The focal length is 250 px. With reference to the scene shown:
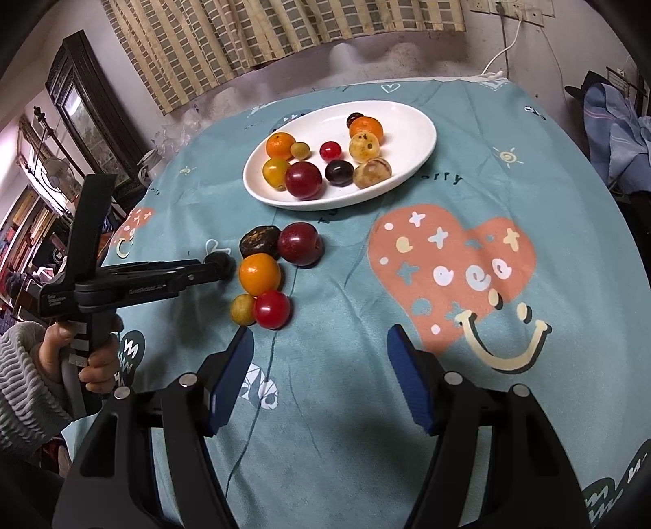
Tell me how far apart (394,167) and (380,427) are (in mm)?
256

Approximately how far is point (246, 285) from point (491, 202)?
0.239 meters

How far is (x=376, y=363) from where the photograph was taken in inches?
6.35

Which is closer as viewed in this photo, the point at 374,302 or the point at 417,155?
the point at 374,302

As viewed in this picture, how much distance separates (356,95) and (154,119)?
1386 mm

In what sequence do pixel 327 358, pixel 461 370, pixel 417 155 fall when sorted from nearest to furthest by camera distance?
1. pixel 461 370
2. pixel 327 358
3. pixel 417 155

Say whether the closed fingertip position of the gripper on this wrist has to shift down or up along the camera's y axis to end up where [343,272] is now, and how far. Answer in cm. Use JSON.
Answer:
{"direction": "up", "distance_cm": 3.1}

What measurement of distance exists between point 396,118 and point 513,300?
0.290 metres

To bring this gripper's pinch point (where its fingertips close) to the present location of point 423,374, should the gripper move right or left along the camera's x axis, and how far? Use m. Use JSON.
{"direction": "right", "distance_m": 0.035}

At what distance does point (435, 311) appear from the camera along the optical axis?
16.7cm

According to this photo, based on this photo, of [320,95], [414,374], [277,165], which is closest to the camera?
[414,374]

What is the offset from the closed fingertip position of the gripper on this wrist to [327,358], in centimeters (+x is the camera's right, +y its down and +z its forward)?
(0.3, 3.2, 4.7)

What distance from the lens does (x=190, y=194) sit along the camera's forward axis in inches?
15.67

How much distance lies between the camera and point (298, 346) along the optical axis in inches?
7.38

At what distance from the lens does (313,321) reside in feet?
0.643

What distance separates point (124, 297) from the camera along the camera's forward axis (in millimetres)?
135

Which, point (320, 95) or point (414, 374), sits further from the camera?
point (320, 95)

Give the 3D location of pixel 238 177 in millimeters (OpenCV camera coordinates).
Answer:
(-136, -142, 370)

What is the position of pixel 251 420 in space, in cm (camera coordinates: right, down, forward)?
(-5.6, 12.2, 16.5)

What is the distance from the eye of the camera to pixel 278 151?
1.062 feet

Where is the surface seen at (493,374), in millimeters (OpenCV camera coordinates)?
(113, 72, 126)

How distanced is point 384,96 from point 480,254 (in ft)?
1.306

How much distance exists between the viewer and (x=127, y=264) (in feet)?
0.595

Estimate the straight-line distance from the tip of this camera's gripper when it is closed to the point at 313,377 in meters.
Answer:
0.062

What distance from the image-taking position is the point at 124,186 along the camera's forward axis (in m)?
1.281

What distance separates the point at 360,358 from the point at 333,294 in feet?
0.191

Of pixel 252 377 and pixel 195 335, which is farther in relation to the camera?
pixel 195 335
